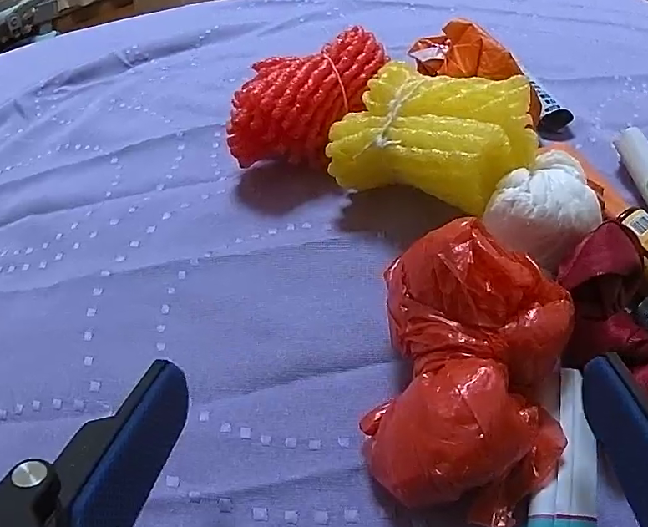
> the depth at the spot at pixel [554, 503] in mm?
112 millimetres
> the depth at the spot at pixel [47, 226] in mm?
219 millimetres
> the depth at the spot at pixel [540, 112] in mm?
220 millimetres
